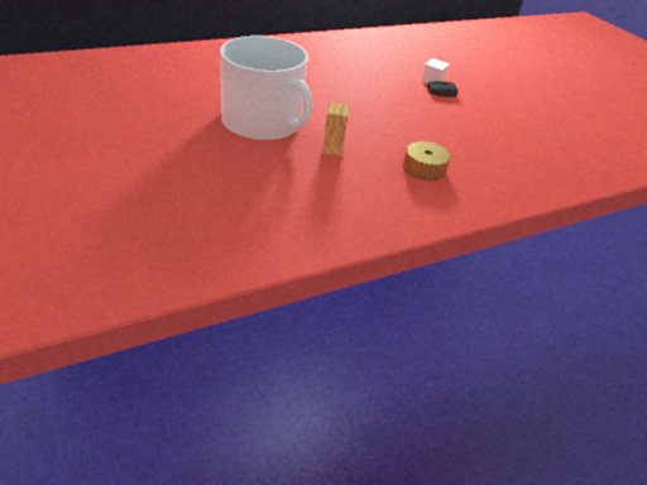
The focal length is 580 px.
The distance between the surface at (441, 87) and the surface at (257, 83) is 29.0cm.
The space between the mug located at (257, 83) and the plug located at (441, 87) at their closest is 19.9cm.
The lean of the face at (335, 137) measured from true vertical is 0 deg.
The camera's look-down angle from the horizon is 40 deg.
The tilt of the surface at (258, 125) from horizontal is 89 deg.
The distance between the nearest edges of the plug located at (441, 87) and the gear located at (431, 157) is 16.6cm.
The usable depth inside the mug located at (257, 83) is 7.7cm.
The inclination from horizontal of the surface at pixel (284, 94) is 89 deg.
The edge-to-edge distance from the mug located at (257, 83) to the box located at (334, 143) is 1.7cm.
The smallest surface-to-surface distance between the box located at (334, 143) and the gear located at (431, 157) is 6.8cm.
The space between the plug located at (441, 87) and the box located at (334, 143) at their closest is 19.4cm.
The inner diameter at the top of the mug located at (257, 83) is 9.2cm.
